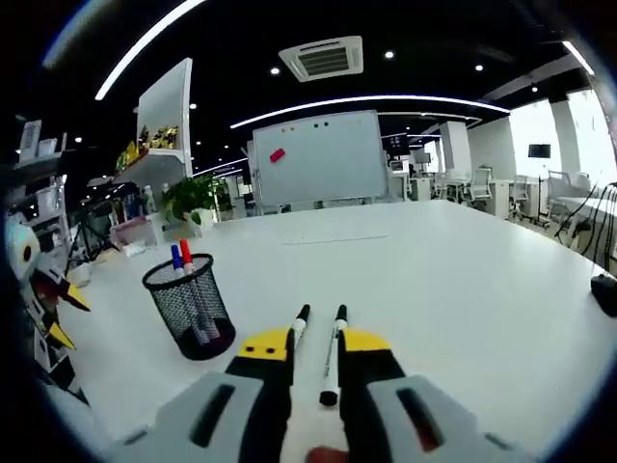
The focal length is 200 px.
Estimate the distance from the camera to the small red eraser near 278,154. Report lengths in cm. Round it.
~132 cm
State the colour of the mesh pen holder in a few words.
Black
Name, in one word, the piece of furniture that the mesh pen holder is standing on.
Table
If I drew a straight line from the white rectangular whiteboard near 307,157 to the blue-capped marker near 176,257, how long would it be? Report lengths in cm. Round it.
~122 cm
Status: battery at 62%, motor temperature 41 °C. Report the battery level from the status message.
62%
How far does the camera sit from the white rectangular whiteboard near 307,157? Report lengths in cm. Round it.
~130 cm
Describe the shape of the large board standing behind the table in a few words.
Flat and rectangular
Please tell me whether the blue-capped marker near 176,257 or point 399,120 is farther from the camera.
point 399,120
